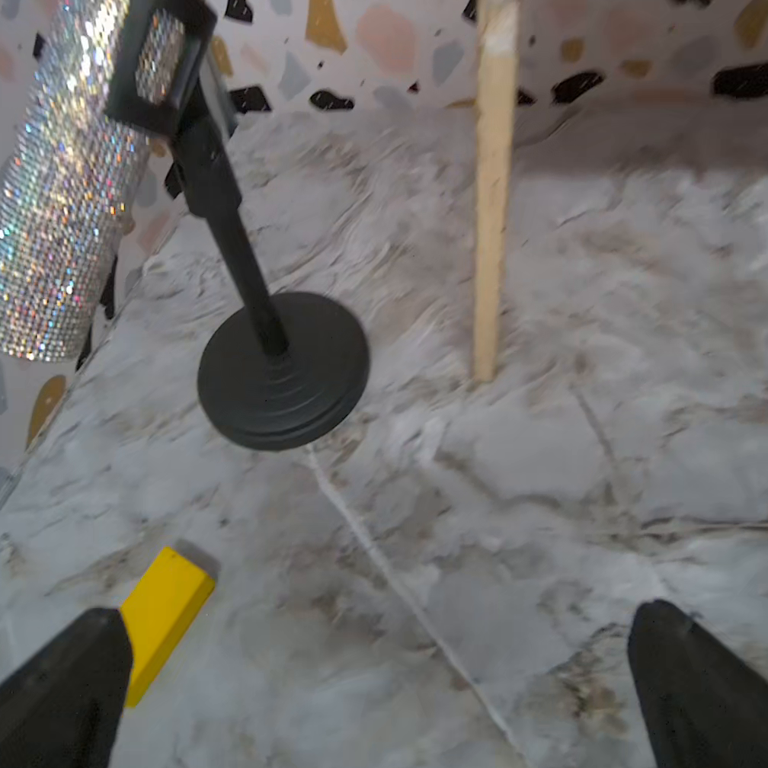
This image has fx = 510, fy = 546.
Say how far the tool tip is from the yellow block at (175, 586).
(a) 13 centimeters (b) 8 centimeters (c) 20 centimeters (d) 32 centimeters
Answer:
(c) 20 centimeters
